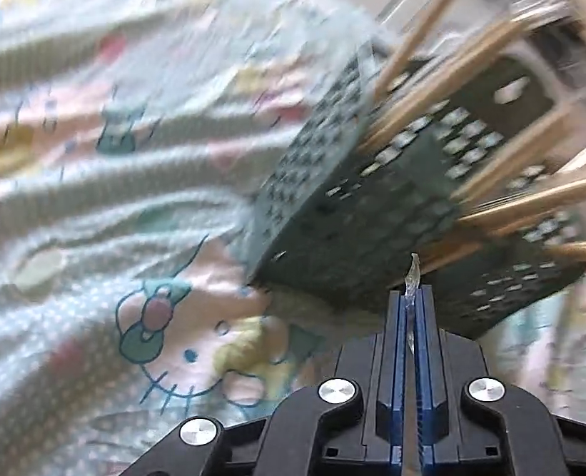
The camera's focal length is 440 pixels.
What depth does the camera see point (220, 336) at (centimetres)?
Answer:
21.0 centimetres.
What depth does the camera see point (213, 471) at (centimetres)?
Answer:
6.6 centimetres.
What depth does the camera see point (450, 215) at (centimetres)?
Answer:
19.0 centimetres.
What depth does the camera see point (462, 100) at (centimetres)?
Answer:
22.4 centimetres.
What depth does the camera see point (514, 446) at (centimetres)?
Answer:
5.9 centimetres.
